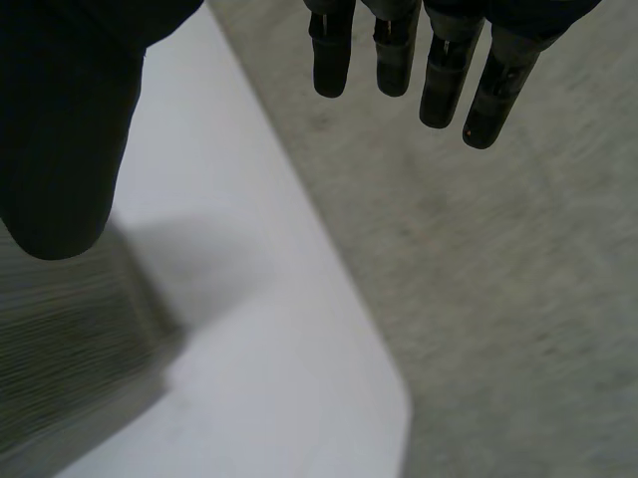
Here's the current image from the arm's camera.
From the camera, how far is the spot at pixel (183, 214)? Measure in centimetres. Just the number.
32.4
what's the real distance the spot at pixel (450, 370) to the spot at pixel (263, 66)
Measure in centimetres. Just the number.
53.8
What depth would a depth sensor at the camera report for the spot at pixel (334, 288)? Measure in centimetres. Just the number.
53.4
